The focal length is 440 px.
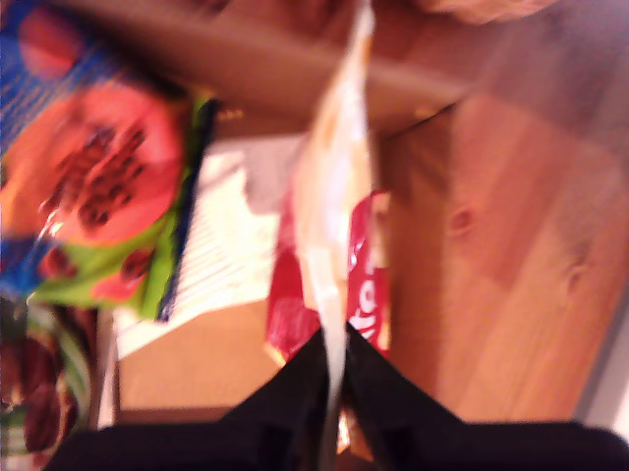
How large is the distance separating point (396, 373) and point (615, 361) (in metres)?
0.30

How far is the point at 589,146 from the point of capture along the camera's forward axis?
0.32m

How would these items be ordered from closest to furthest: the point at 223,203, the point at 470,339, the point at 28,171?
the point at 28,171, the point at 223,203, the point at 470,339

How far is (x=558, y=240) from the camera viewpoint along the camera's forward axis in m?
0.30

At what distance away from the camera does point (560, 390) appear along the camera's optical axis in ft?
0.98

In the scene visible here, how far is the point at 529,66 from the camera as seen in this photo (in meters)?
0.30

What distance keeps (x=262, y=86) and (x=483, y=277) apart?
0.578 ft

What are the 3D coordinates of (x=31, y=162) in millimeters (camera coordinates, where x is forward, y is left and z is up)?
(144, 93, 25)

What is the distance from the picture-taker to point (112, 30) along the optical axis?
15.5 centimetres

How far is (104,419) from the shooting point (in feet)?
0.63

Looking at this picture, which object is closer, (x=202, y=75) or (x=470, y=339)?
(x=202, y=75)

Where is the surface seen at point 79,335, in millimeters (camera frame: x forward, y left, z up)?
(180, 98, -38)

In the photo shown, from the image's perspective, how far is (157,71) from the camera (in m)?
0.18

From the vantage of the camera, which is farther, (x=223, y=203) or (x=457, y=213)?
(x=457, y=213)

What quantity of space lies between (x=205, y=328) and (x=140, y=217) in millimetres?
64

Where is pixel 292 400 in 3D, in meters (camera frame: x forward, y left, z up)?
(0.087, 0.006, -0.031)

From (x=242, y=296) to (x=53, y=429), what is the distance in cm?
9.2

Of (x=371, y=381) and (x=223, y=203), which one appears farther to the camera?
(x=223, y=203)

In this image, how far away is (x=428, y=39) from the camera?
26.9 cm

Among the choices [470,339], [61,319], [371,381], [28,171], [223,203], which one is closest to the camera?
[371,381]

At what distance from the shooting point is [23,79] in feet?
0.44

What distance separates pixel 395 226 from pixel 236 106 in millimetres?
105

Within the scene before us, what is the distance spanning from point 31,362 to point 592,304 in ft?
1.08
